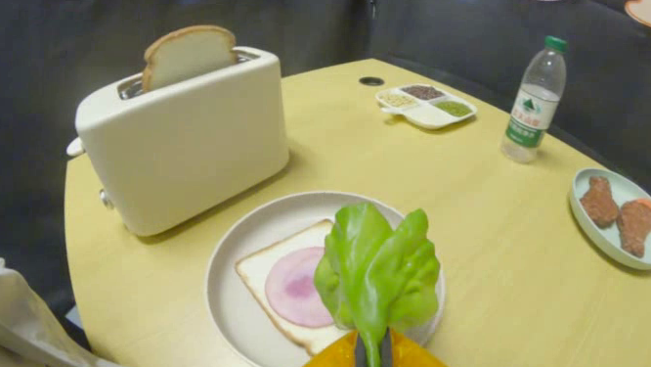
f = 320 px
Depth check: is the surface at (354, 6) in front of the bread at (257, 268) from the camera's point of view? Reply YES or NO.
NO

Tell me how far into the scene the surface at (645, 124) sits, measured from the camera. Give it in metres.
0.375 m

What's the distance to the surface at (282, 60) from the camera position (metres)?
0.922 m

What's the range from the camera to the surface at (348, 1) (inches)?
33.2 in

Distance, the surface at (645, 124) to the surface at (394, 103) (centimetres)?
51.5 cm

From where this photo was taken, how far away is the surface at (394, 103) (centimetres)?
55.1 cm

